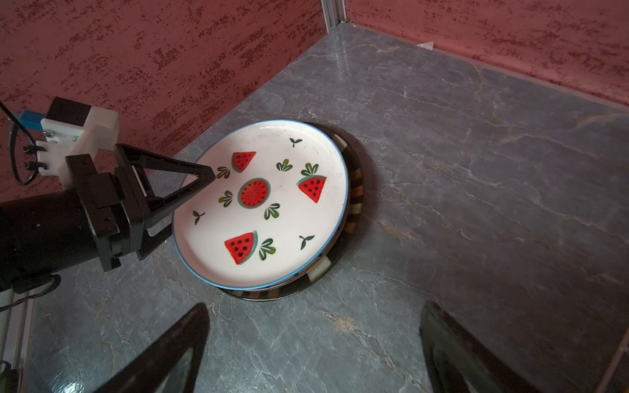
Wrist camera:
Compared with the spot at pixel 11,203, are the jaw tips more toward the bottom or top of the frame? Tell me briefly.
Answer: The jaw tips are nearer the bottom of the frame than the spot at pixel 11,203.
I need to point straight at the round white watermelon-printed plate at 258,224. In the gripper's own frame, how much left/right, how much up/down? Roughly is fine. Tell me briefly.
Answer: Go 0.06 m left and 0.06 m down.
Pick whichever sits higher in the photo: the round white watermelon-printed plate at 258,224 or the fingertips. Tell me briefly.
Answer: In the photo, the round white watermelon-printed plate at 258,224 appears higher than the fingertips.
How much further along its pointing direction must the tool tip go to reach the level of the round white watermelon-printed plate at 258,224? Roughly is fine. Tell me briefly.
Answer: 0.15 m ahead.
